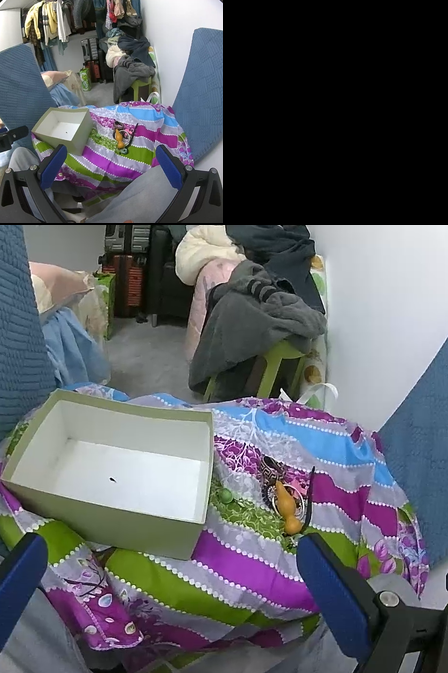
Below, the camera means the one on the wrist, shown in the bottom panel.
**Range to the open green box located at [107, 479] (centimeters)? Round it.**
43 centimeters.

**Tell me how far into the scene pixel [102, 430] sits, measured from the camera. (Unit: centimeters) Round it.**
44 centimeters.

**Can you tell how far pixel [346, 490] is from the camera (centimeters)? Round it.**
54 centimeters.

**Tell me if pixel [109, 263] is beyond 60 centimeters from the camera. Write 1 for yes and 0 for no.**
1

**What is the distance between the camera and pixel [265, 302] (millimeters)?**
826 millimeters.

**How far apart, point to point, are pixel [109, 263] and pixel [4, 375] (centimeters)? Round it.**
143 centimeters.

